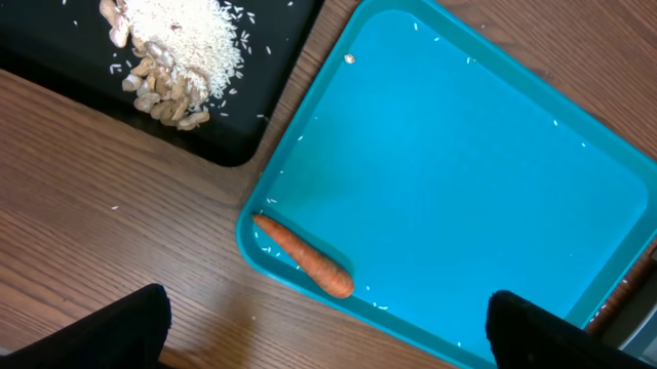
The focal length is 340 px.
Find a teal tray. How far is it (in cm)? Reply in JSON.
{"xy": [453, 180], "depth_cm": 34.8}
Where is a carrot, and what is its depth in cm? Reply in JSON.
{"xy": [330, 276], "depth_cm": 33.1}
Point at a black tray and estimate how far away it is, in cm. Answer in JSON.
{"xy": [58, 51], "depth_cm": 28.8}
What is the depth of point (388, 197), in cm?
34.5
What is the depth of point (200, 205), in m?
0.330
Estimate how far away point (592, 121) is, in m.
0.335
